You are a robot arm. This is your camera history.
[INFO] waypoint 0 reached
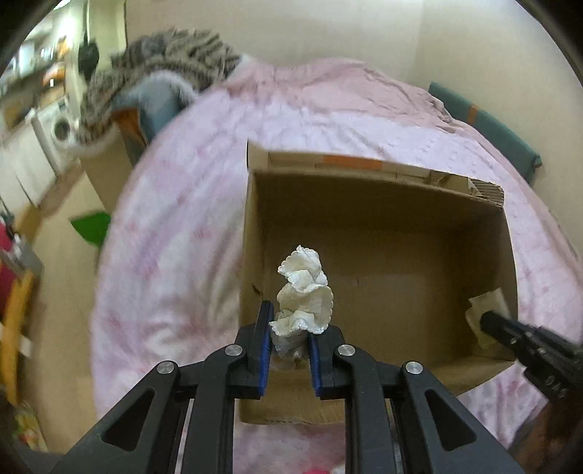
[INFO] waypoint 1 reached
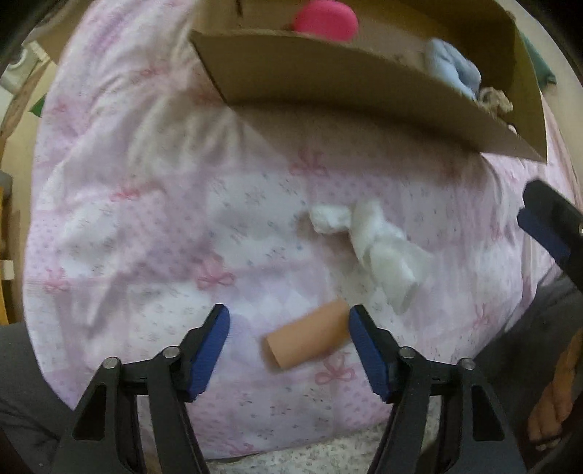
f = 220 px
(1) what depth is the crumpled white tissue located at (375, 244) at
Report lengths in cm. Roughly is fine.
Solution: About 11cm.
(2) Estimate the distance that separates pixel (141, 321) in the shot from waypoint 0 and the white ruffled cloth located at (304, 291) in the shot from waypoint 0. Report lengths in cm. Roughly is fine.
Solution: About 24cm.
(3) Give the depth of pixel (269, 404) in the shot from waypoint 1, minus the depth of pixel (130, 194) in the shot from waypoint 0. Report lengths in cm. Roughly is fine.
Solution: -18cm.
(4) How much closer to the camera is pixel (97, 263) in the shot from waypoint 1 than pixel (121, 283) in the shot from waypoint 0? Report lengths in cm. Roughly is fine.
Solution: 12cm.
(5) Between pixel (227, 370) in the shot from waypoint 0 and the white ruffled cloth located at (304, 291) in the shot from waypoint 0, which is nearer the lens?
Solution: Pixel (227, 370) in the shot from waypoint 0.
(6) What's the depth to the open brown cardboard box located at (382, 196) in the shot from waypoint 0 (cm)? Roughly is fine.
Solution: About 19cm.
